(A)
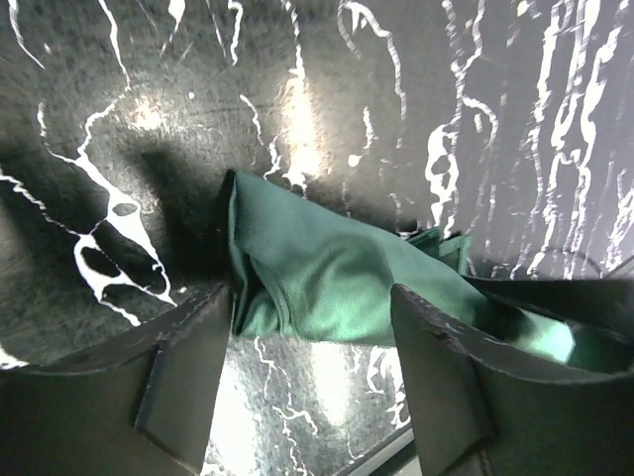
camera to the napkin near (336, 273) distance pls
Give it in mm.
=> The napkin near (336, 273) sits about 157 millimeters away.
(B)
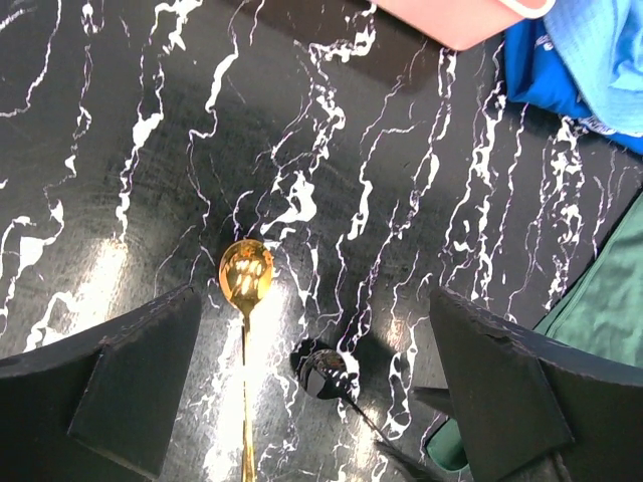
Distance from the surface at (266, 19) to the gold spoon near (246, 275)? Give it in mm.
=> That's roughly 201 millimeters.
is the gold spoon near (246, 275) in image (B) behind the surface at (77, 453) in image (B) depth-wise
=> yes
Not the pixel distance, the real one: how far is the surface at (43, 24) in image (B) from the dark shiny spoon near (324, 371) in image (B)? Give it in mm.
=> My estimate is 314 millimeters.
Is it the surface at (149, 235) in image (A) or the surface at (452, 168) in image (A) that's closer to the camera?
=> The surface at (149, 235) in image (A), it seems.
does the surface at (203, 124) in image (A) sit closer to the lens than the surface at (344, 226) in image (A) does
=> yes
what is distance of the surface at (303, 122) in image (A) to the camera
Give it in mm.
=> Maybe 156 millimeters.
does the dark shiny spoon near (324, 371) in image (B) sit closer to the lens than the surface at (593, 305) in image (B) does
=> yes
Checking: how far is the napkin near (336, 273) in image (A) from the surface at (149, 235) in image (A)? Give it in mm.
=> Just about 72 millimeters.
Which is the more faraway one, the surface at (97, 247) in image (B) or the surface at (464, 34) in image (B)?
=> The more distant is the surface at (464, 34) in image (B).
